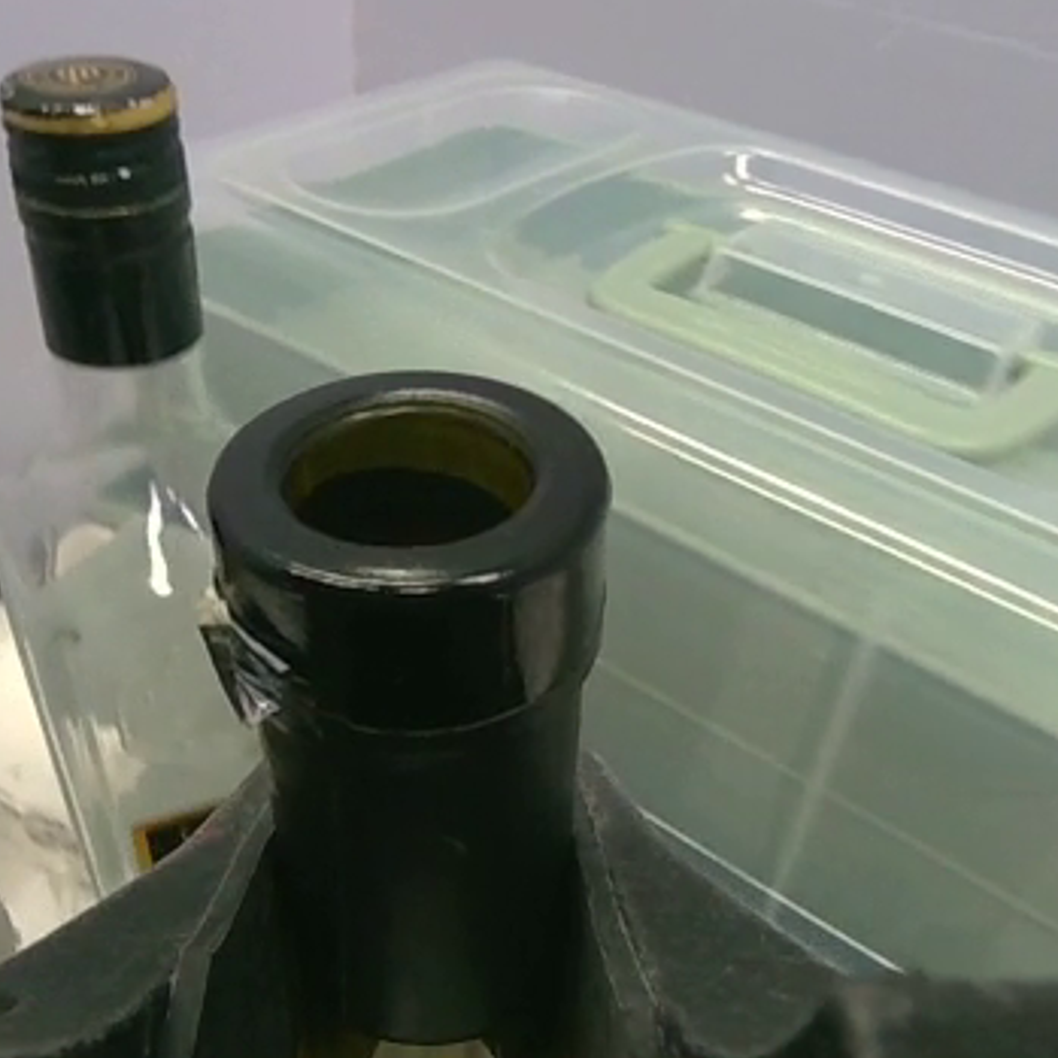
### To tow the handle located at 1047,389 toward the nearer side edge of the picture, do you pull it right?
A: no
B: yes
B

### From the camera's view, the space between the handle and the black cap located at 98,162 lies on which side of the handle, right or left?
A: right
B: left
B

### Which way, left or right, is the wrong direction to pan the camera to centre the black cap located at 98,162?
A: right
B: left
A

### Looking from the bottom of the picture upward, is the handle seen earlier than the black cap located at 98,162?
A: yes
B: no
A

